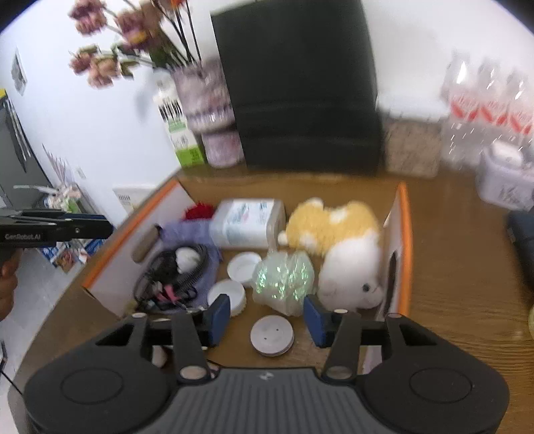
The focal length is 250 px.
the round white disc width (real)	42 mm.
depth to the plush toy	223 mm.
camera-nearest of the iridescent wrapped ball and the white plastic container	The iridescent wrapped ball.
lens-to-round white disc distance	220 mm.
